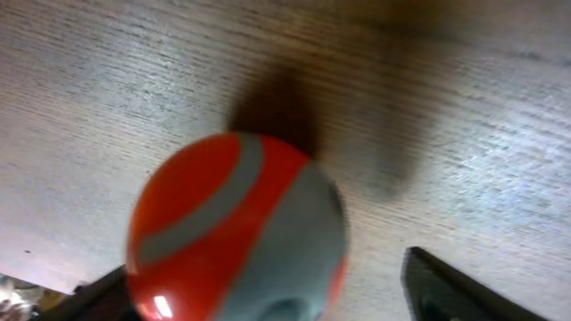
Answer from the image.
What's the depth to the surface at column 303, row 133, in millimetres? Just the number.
89
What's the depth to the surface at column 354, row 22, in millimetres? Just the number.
65
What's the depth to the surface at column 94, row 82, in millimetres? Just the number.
97
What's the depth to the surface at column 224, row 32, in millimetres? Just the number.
75
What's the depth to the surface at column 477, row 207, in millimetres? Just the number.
93
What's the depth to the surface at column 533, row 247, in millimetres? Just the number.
100
